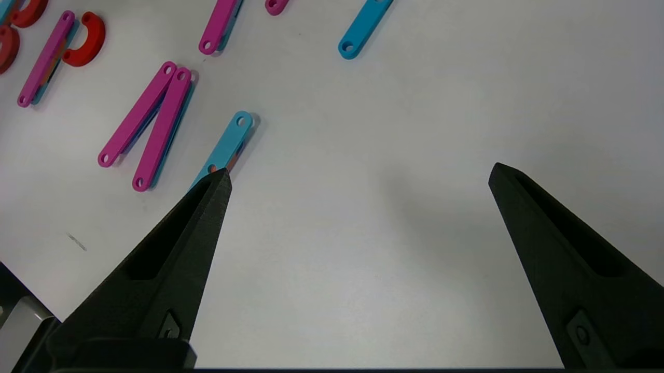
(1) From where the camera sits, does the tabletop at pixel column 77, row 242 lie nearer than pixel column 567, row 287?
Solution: No
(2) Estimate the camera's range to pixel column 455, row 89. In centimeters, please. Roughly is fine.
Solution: 26cm
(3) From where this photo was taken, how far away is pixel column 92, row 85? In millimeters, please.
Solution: 386mm
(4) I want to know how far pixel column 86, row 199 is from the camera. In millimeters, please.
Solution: 357mm
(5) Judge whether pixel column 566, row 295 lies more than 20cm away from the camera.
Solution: No
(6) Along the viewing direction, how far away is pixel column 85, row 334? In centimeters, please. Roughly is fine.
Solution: 6cm
